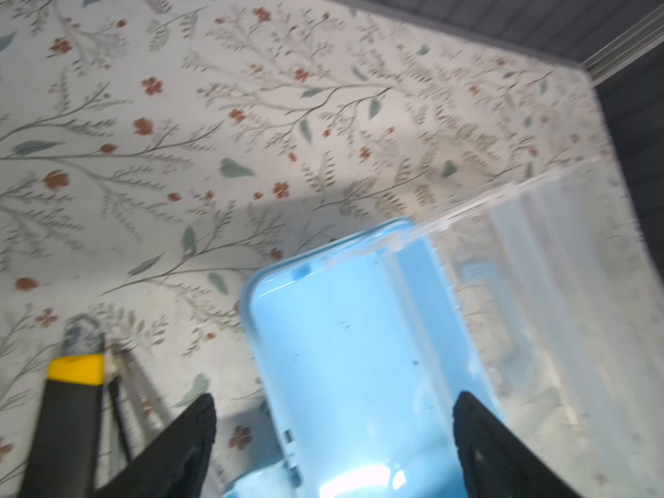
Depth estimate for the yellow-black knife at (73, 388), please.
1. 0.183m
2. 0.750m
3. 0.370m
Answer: 1.
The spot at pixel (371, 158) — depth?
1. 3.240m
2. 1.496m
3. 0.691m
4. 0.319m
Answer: 4.
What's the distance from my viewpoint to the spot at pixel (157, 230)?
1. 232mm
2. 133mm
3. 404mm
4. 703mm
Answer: 1.
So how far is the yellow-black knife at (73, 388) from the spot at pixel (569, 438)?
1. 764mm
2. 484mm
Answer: 2.
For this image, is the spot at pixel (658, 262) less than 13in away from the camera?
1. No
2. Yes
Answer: 1.
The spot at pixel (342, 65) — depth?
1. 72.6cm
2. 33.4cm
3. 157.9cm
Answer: 2.
